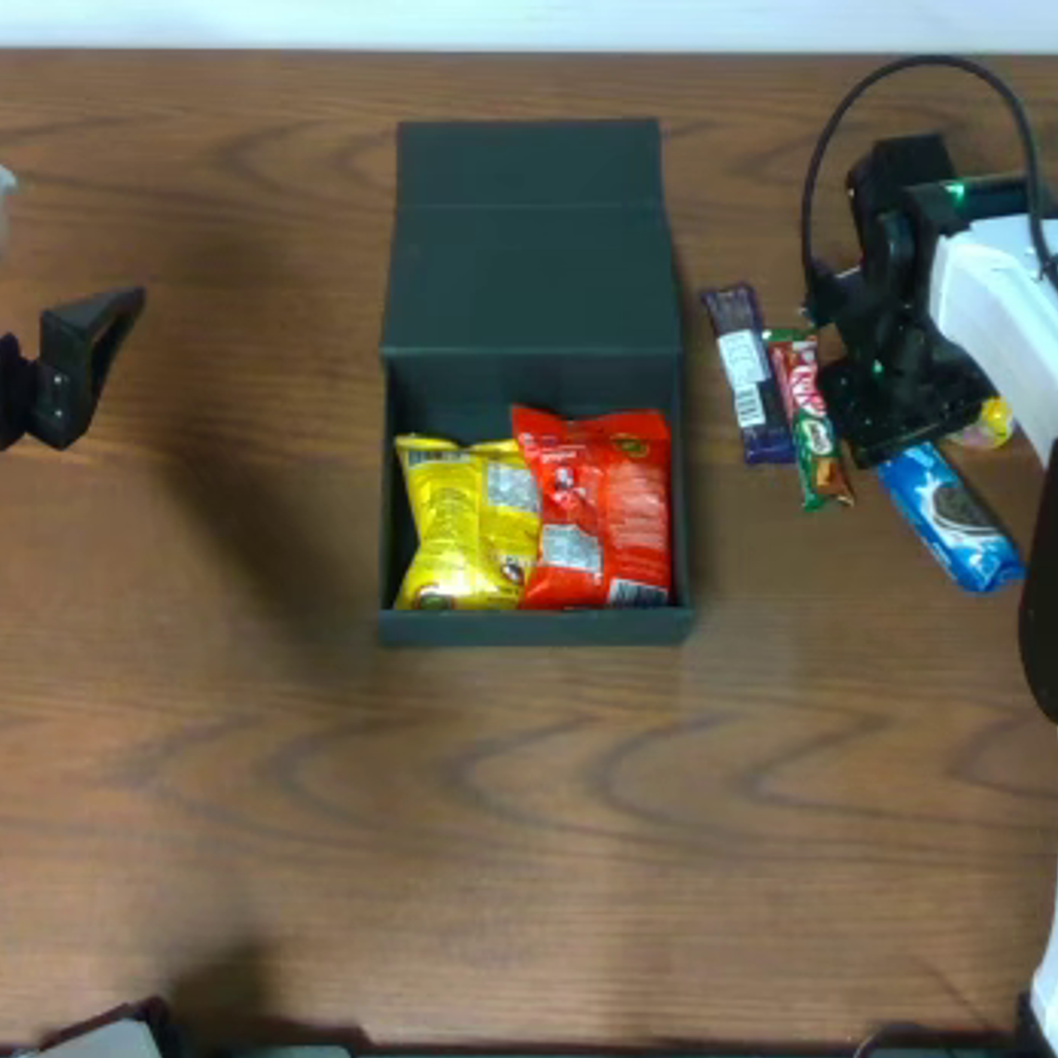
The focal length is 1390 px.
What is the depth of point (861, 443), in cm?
86.2
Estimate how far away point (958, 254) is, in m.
0.674
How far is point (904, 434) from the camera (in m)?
0.863
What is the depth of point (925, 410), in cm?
85.0
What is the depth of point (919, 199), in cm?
70.8
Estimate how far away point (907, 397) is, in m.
0.837
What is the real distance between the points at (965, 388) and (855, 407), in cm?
7.0
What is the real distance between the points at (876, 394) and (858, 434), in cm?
2.7
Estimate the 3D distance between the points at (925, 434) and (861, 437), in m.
0.042
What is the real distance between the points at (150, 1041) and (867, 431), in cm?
53.3
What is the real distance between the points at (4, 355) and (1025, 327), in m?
0.446
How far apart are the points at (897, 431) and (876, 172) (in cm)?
15.8
